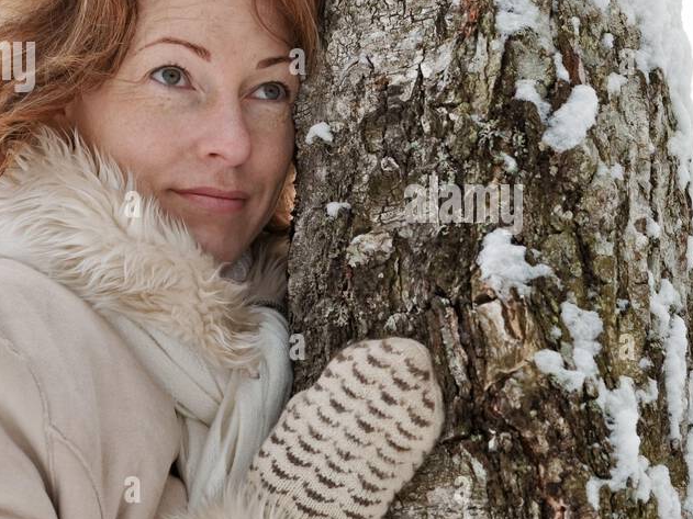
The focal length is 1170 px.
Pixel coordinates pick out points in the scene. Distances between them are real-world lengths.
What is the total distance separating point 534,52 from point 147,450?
2.83ft

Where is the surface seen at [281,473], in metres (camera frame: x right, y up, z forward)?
(-0.10, -0.32, 1.78)

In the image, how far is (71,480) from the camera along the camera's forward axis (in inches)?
68.9

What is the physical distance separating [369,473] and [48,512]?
45 cm

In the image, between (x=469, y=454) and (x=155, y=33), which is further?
(x=155, y=33)

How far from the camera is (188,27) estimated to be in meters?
2.05

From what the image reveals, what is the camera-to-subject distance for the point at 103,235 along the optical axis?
1.94m

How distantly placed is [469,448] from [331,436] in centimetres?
21

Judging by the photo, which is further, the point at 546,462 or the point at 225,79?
the point at 225,79

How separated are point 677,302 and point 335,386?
0.58 m

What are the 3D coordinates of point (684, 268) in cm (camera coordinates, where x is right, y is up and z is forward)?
(56, -1, 191)

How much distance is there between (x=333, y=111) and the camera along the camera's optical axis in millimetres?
1966

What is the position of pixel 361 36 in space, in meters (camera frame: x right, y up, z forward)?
(0.03, 0.37, 1.94)

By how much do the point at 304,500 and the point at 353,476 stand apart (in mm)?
84

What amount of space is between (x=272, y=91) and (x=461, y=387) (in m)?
0.69

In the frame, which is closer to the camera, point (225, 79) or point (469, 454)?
point (469, 454)

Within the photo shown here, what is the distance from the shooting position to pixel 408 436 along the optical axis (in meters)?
1.73

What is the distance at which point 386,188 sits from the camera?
186 cm

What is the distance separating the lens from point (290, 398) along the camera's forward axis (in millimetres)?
1914

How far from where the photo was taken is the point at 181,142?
2.05m

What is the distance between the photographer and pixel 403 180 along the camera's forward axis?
6.04ft
